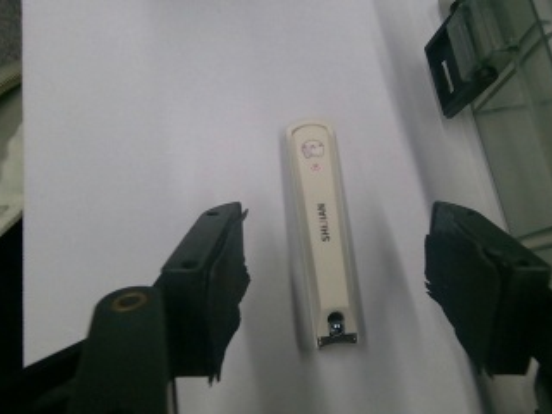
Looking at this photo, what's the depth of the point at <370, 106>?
12.9 cm.
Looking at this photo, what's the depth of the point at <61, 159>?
13.0 cm.
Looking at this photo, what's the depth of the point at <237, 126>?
12.9 cm.
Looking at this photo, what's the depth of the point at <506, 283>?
6.0 cm.
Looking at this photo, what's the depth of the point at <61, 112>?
13.4 cm.
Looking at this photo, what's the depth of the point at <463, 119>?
12.6 cm.
